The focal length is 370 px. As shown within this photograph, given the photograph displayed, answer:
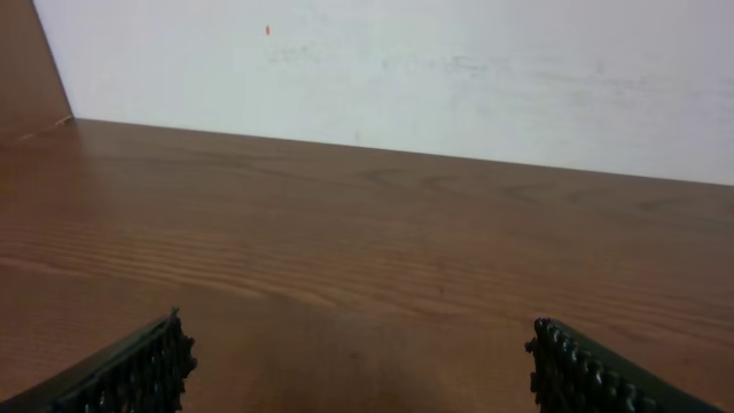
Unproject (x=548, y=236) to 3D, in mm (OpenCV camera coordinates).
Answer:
(210, 35, 437)

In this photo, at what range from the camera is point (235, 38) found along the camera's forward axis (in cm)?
52.4

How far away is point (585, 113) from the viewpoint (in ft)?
1.843

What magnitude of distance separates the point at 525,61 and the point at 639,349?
391 millimetres

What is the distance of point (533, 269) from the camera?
385mm

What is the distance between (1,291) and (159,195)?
0.557ft

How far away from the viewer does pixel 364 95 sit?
56.0cm

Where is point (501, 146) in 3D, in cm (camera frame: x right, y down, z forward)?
(21.0, -9.7, 59.5)

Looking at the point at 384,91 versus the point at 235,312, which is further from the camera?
the point at 384,91

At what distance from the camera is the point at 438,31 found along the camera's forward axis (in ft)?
1.669

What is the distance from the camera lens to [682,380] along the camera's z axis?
285 mm

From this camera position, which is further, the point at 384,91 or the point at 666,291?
the point at 384,91

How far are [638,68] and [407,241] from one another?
431 mm

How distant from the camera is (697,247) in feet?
1.459

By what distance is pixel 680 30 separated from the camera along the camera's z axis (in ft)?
1.635

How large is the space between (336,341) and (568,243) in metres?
0.297
